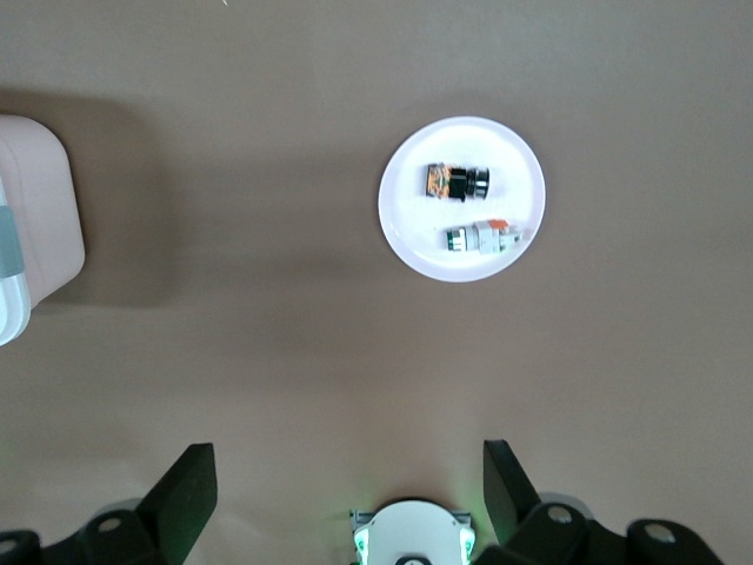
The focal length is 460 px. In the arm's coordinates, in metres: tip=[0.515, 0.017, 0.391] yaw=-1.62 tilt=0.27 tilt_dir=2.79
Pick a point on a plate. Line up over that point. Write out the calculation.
Plate: pixel (417, 220)
Spot straight below the gripper: (392, 215)
Gap right in the picture ~ 0.028 m
Gap up in the picture ~ -0.008 m
Picture right, in the arm's axes = (cos(yaw), sin(yaw)) = (cos(-1.62), sin(-1.62)) = (-0.049, -0.999)
Picture up, in the arm's axes = (-sin(yaw), cos(yaw)) = (0.999, -0.049)
Move = gap right * picture right + gap up * picture up = 0.028 * (-0.049, -0.999) + (-0.008) * (0.999, -0.049) = (-0.009, -0.028) m
Target = tip + move = (0.515, 0.017) + (-0.009, -0.028) = (0.506, -0.011) m
Distance to move = sqrt((-0.009)**2 + (-0.028)**2) = 0.029 m
Already lined up (within 0.02 m)? 0.029 >= 0.02, so no
